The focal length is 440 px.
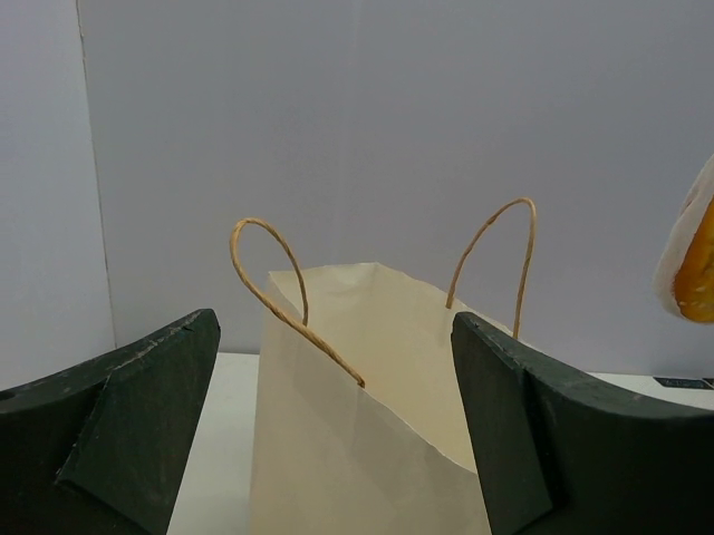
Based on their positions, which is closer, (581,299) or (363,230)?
(363,230)

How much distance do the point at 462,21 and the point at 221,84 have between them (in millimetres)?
357

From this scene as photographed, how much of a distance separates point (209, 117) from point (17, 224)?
29.0 centimetres

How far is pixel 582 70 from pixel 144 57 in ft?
2.112

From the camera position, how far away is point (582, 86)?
0.664m

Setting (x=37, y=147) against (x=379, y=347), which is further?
(x=37, y=147)

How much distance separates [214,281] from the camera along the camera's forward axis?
0.751 meters

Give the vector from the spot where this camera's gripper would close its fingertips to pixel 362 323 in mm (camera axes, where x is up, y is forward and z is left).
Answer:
(-35, 291, -19)

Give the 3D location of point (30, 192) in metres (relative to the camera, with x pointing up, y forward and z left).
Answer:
(0.094, 0.510, 0.374)

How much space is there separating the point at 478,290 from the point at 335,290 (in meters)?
0.440

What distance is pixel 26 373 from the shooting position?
1.721ft

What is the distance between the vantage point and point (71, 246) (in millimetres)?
610

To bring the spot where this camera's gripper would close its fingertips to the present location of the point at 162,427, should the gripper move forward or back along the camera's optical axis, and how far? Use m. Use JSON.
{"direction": "back", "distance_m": 0.042}

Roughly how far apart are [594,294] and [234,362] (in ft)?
2.203

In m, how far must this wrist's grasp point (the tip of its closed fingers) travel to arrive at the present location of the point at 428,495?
0.114

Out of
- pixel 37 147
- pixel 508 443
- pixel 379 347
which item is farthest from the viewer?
pixel 37 147

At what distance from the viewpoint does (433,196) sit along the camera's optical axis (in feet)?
2.353

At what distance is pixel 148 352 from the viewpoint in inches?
4.03

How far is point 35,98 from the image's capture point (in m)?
0.509

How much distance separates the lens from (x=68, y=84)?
576 millimetres

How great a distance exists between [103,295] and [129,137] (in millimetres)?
260

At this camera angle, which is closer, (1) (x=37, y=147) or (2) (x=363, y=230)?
(1) (x=37, y=147)

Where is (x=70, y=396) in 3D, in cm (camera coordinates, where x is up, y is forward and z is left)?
(-2.1, 7.5, 4.8)

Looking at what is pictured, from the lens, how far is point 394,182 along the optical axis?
704 millimetres

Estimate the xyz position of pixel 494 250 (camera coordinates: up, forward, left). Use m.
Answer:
(0.038, 0.762, -0.254)

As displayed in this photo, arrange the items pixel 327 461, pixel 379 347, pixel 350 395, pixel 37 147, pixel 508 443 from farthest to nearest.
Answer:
pixel 37 147
pixel 379 347
pixel 327 461
pixel 350 395
pixel 508 443

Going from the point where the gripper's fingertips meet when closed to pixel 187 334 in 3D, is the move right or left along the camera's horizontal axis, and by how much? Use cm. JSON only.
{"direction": "left", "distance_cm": 4.0}
